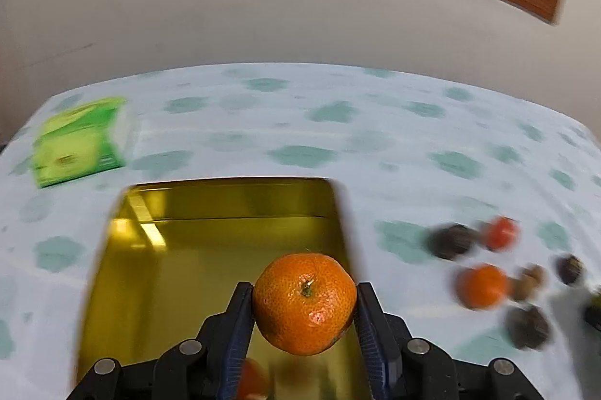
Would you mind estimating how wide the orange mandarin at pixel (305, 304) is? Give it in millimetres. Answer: The orange mandarin at pixel (305, 304) is roughly 38 millimetres across.
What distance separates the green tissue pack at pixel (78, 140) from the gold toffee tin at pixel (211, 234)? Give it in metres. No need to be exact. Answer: The gold toffee tin at pixel (211, 234) lies at a distance from the green tissue pack at pixel (78, 140) of about 0.20 metres.
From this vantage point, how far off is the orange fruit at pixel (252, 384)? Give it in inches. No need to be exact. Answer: From the lens, the orange fruit at pixel (252, 384) is about 6 inches away.
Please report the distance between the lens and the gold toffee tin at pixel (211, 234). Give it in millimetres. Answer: The gold toffee tin at pixel (211, 234) has a depth from the camera of 244 millimetres.
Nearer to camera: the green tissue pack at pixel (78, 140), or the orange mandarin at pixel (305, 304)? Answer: Checking the green tissue pack at pixel (78, 140) against the orange mandarin at pixel (305, 304), the one with less depth is the orange mandarin.
